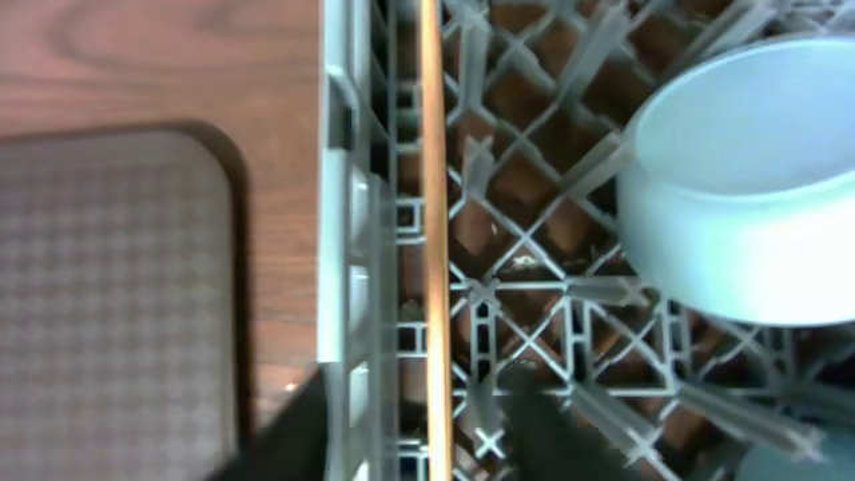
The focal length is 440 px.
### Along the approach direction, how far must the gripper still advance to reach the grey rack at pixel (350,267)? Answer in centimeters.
approximately 7.5cm

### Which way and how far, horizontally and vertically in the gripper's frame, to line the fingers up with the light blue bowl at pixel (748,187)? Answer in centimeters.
10.5cm right; 2.8cm up

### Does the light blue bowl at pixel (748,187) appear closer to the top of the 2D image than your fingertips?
yes

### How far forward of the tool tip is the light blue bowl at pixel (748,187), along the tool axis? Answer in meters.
approximately 0.062m

